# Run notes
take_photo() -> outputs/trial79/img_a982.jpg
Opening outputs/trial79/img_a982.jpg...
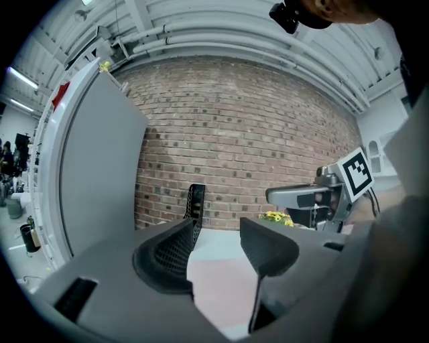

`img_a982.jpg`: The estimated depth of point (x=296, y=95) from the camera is 784 millimetres.
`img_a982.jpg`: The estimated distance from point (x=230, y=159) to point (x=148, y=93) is 1014 millimetres.
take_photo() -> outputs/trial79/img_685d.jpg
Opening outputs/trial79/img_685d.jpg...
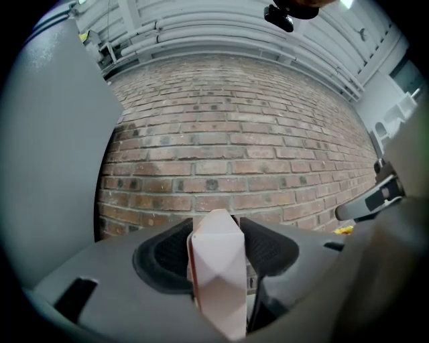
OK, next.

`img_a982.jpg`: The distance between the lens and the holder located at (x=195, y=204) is 660 millimetres.
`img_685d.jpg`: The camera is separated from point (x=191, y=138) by 369 millimetres.
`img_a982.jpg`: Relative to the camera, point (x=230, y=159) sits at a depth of 699 millimetres.
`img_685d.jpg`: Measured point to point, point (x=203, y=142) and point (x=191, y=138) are 50 millimetres apart.
